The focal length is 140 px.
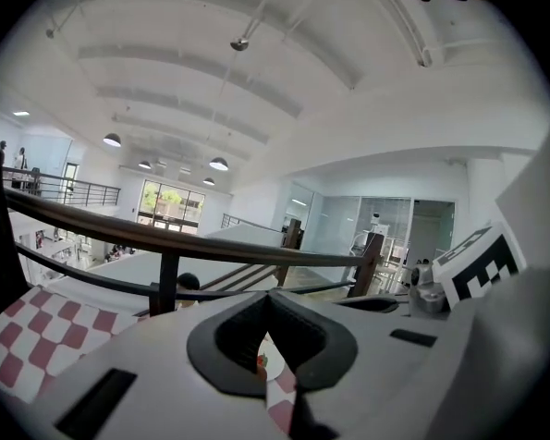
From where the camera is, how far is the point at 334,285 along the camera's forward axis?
3.028 ft

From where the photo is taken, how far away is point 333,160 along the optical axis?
1.847 meters

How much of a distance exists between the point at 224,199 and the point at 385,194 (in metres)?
6.430

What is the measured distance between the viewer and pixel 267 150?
158.90 inches

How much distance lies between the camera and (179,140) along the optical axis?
4294mm

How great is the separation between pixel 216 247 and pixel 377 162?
1981mm

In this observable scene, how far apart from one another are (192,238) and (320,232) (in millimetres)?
4133

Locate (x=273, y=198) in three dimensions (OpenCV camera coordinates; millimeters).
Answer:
(-46, -568, 3604)

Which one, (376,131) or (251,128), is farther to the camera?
(251,128)

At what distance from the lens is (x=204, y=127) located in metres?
3.698

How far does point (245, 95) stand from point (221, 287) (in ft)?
12.666

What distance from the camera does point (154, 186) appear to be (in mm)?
5514

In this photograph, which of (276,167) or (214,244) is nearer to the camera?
(214,244)

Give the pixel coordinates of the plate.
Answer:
(270,349)

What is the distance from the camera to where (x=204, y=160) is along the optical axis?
583.7cm

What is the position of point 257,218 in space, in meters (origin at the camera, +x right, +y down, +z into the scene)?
(-0.518, -0.043, 4.086)

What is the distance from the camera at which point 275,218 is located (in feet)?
11.429

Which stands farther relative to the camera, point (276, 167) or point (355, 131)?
point (276, 167)
